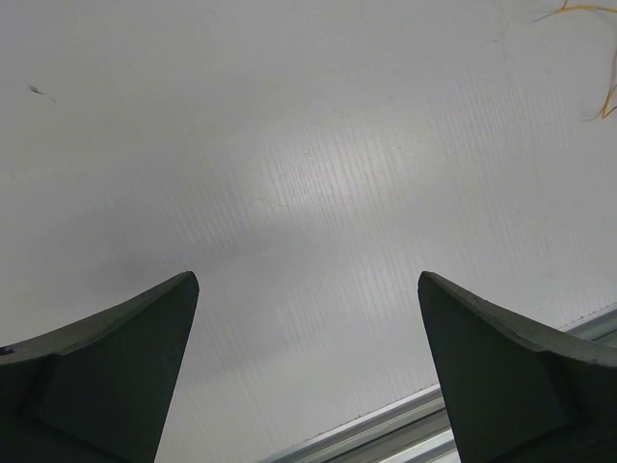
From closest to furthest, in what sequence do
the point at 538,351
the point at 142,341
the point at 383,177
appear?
the point at 538,351
the point at 142,341
the point at 383,177

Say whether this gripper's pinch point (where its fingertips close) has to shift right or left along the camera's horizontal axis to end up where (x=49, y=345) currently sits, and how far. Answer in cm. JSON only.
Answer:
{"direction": "left", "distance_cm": 5.1}

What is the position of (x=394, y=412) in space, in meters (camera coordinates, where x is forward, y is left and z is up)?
(0.277, -0.071, -0.126)

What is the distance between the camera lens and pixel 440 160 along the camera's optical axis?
0.839ft

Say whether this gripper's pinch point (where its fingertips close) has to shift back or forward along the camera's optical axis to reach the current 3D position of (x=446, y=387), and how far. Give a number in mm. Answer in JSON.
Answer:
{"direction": "back", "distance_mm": 31}

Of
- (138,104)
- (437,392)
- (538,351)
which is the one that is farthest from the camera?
(437,392)

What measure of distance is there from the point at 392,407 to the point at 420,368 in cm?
3.5

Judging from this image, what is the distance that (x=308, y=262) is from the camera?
25.0cm

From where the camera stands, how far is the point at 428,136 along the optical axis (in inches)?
9.93

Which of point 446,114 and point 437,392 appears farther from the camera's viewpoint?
point 437,392

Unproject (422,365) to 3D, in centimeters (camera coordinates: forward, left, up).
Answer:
(27.5, -9.1, -9.0)

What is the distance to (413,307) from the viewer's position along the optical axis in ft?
0.876

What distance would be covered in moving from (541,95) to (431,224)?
12.4 cm

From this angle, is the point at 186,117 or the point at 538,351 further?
the point at 186,117

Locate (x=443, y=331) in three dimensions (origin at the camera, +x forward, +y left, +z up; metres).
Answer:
(0.121, -0.047, -0.029)

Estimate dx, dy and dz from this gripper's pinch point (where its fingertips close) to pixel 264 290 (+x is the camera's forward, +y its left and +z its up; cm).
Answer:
(9.9, 2.2, -1.5)

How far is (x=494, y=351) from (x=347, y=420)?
8.32 inches

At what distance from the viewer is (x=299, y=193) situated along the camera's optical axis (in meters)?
0.243

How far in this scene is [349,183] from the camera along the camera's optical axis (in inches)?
9.75

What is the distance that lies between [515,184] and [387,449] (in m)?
0.218

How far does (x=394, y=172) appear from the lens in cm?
25.2

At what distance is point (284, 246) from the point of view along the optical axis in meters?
0.246

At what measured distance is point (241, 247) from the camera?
242mm

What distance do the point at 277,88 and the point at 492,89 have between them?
0.495ft

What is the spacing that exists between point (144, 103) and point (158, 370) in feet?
0.557

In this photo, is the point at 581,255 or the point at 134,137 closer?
the point at 134,137

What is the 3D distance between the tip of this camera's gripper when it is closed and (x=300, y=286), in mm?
103
